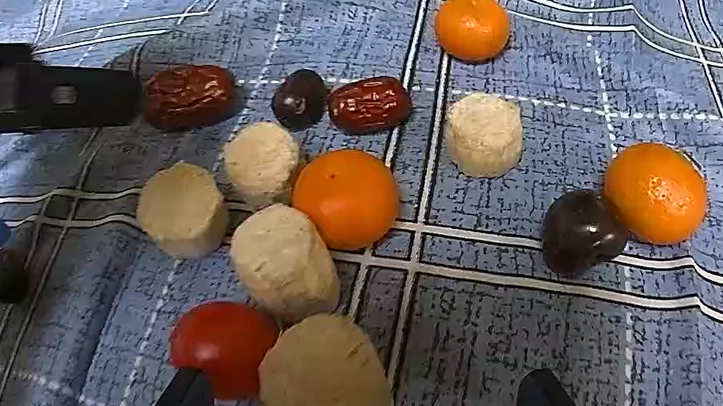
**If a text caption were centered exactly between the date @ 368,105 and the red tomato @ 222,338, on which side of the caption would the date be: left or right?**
right

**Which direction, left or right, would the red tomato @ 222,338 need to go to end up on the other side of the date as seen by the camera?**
right

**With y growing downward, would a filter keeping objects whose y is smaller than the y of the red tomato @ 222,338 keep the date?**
yes

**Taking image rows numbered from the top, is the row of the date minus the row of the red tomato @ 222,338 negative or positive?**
negative

